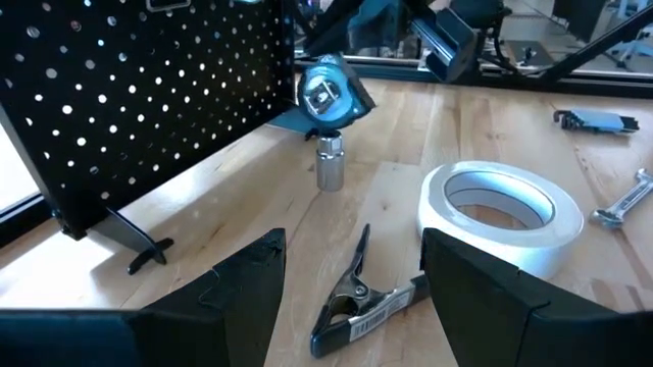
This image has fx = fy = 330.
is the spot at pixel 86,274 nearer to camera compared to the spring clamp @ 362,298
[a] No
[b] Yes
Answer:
[a] No
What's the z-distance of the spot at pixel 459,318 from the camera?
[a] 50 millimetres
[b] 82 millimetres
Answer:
[b] 82 millimetres
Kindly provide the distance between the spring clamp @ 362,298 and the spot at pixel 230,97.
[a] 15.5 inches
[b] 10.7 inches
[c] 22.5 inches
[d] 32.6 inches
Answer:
[b] 10.7 inches
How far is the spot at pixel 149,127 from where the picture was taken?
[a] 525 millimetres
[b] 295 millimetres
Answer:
[b] 295 millimetres
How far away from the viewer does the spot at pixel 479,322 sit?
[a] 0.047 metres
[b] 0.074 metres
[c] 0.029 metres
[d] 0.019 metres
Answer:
[b] 0.074 metres
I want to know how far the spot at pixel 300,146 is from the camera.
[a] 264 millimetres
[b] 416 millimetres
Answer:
[b] 416 millimetres
